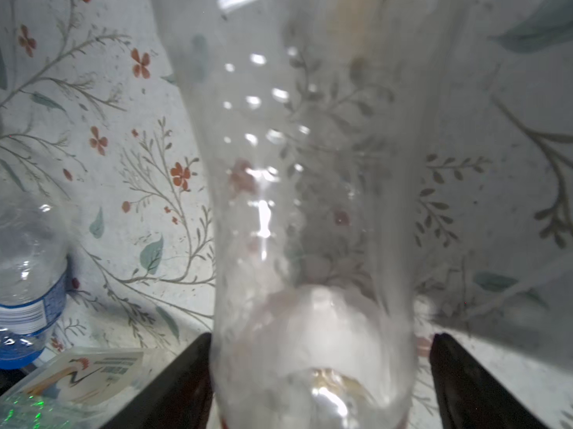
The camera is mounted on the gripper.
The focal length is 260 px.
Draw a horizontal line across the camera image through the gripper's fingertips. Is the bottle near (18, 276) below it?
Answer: No.
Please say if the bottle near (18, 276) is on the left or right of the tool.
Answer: Left!
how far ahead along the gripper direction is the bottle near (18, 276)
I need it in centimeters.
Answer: 5.2 cm in the pointing direction.
